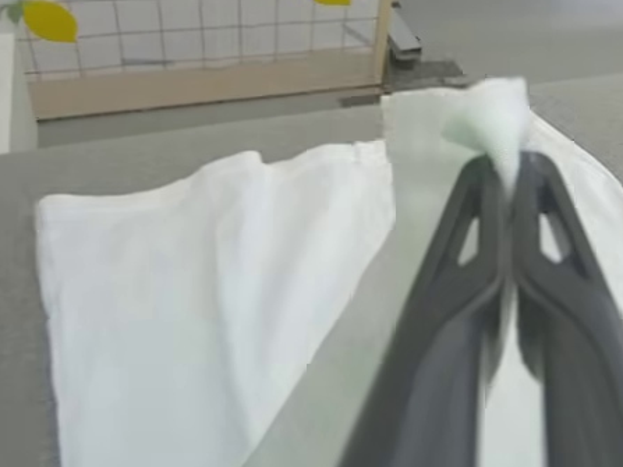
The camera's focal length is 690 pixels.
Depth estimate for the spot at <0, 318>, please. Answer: 36.9 centimeters
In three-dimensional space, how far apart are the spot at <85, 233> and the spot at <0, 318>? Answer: 5.7 centimeters
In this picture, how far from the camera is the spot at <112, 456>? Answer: 32.2 centimeters
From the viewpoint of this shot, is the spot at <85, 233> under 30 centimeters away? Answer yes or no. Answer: no
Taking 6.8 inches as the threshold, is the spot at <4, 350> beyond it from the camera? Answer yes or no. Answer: yes
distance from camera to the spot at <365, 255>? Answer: 39.4 centimeters
